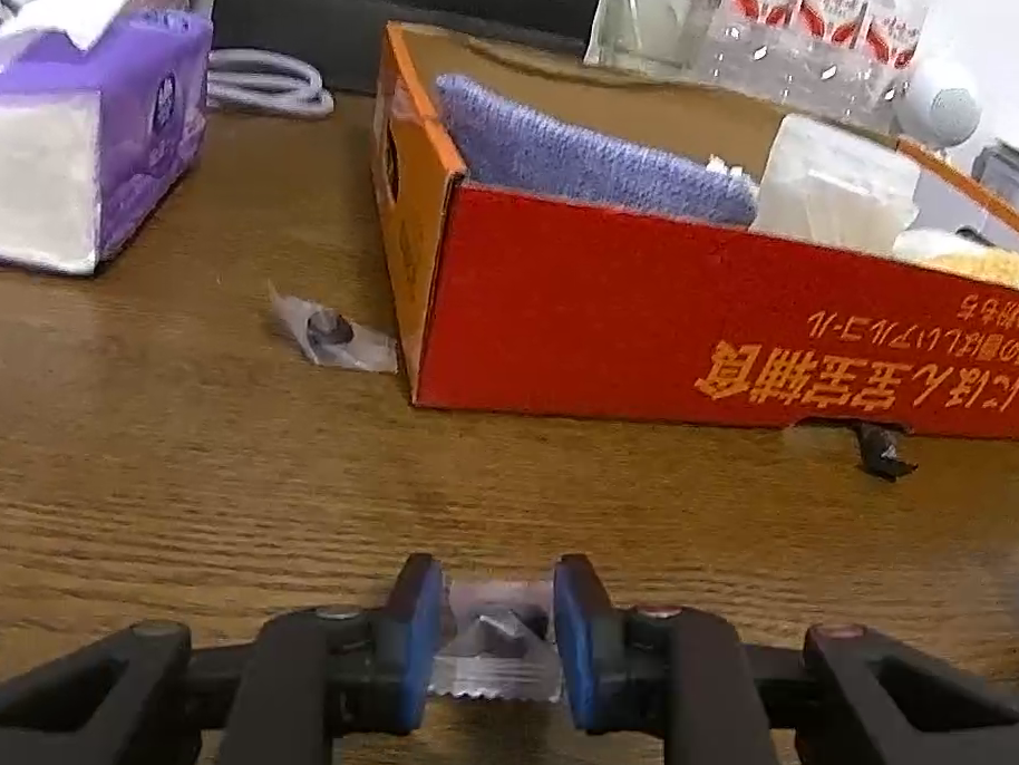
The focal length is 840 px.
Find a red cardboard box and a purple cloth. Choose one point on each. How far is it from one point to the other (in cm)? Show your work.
Red cardboard box: pixel (532, 304), depth: about 22.8 cm
Purple cloth: pixel (518, 148), depth: about 22.6 cm
Difference across the image: about 4.4 cm
Depth difference = 22.8 - 22.6 = 0.2 cm
Distance = sqrt(difference across the image^2 + depth difference^2) = sqrt(4.4^2 + 0.2^2) = 4.4 cm
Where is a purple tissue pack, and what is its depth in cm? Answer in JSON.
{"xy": [36, 164], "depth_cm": 23.7}
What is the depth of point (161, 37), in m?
0.289
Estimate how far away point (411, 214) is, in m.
0.260
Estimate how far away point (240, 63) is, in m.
0.488
